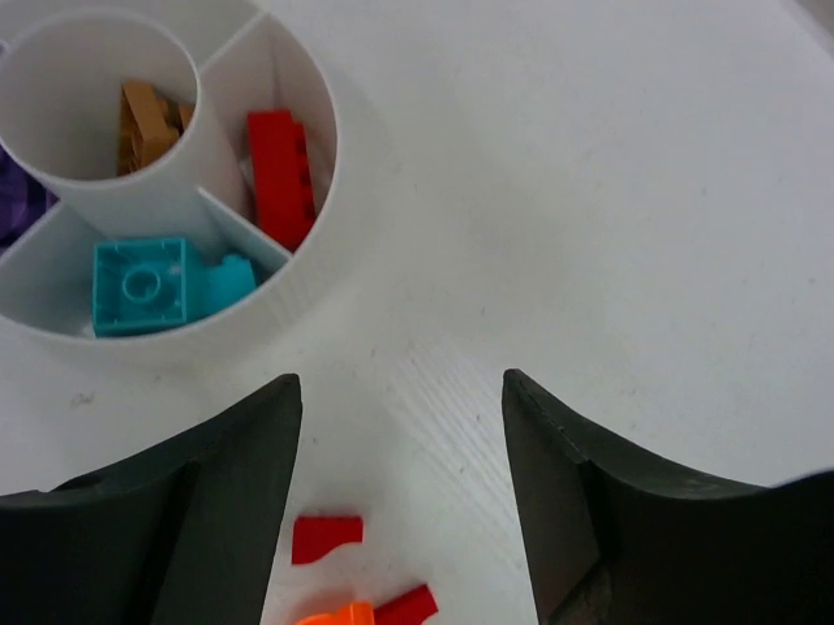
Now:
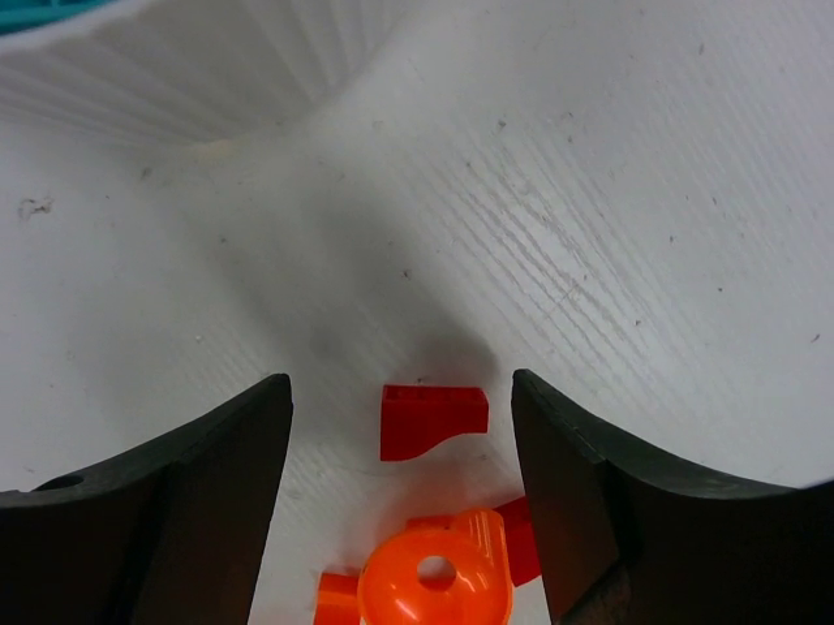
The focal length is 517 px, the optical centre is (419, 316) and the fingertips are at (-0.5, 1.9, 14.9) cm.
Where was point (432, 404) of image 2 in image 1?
[326, 523]
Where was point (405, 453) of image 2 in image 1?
[309, 558]
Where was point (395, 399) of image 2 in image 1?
[303, 521]
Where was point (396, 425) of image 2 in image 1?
[302, 538]
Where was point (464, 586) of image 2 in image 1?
out of view
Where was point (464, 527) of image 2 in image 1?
[346, 614]
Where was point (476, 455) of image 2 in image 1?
[359, 567]
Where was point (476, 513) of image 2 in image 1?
[355, 606]
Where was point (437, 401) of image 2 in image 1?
[330, 521]
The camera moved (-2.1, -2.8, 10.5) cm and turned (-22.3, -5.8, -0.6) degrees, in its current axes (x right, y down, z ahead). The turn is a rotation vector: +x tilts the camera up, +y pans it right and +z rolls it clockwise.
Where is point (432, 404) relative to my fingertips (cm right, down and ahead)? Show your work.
In image 1: (326, 523)
Lens distortion: small
Corrected for the turn = (326, 523) rotated by (22.3, 5.8, 0.6) degrees = (384, 310)
Shift in y = 310 - 404 = -94 px
Pixels from centre = 310 - 316 = -6 px
Depth = (focal length * move down - pixels from centre * move ahead) / shift = (517 * (-2.8) - (-6) * 10.5) / (-94) = (-1447.6 - (-63)) / (-94) = -1384.6 / (-94) = 14.7 cm
Right of the camera = (x - centre x) * depth / focal length = (432 - 419) * 14.7 / 517 = 0.4 cm
Down from the camera = (y - centre y) * depth / focal length = (404 - 316) * 14.7 / 517 = 2.5 cm
From the fingertips = (right, down, depth) - fingertips = (0.4, 2.5, 14.7) - (-0.5, 1.9, 14.9) = (0.9, 0.6, -0.2) cm
Would closing now pinch that exact spot? yes
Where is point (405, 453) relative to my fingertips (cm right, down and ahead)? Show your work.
In image 1: (309, 558)
Lens distortion: small
Corrected for the turn = (309, 558) rotated by (22.3, 5.8, 0.6) degrees = (370, 338)
Shift in y = 338 - 453 = -115 px
Pixels from centre = 338 - 316 = 22 px
Depth = (focal length * move down - pixels from centre * move ahead) / shift = (517 * (-2.8) - 22 * 10.5) / (-115) = (-1447.6 - 231) / (-115) = -1678.6 / (-115) = 14.6 cm
Right of the camera = (x - centre x) * depth / focal length = (405 - 419) * 14.6 / 517 = -0.4 cm
Down from the camera = (y - centre y) * depth / focal length = (453 - 316) * 14.6 / 517 = 3.9 cm
From the fingertips = (right, down, depth) - fingertips = (-0.4, 3.9, 14.6) - (-0.5, 1.9, 14.9) = (0.1, 2.0, -0.3) cm
Would closing now pinch that exact spot? maybe
